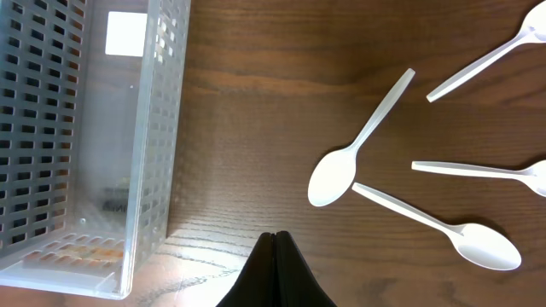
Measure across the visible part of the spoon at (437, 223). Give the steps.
True size ≈ 17.8 cm
Endpoints: (355, 182), (519, 264)
Size in the image = √((519 - 355)² + (264 - 182)²) = 183 px
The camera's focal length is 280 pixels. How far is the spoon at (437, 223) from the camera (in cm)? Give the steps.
Distance from the camera = focal length · true size / size in the image = 280 · 17.8 / 183 = 27.2 cm
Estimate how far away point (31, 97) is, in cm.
23.5
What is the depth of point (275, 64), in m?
0.282
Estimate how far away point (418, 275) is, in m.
0.277
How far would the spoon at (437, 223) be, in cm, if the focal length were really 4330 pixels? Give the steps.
Distance from the camera = focal length · true size / size in the image = 4330 · 17.8 / 183 = 421.2 cm
